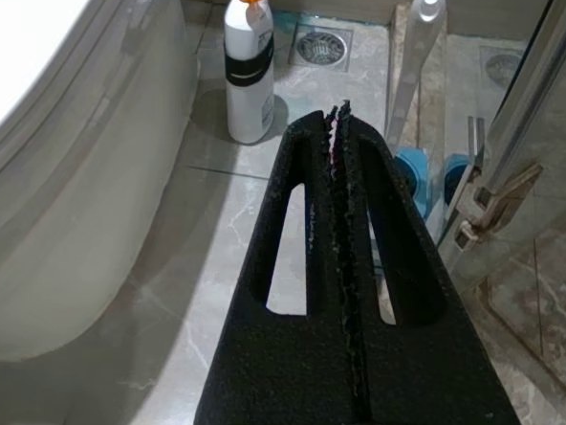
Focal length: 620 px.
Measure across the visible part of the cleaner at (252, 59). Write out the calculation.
Physical size ≈ 6.0 cm
Opposite edges: (225, 59), (272, 59)
Size in pixels = 272 − 225 = 47 px
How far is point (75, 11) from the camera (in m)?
0.437
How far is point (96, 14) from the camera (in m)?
0.456
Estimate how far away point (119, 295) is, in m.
0.751
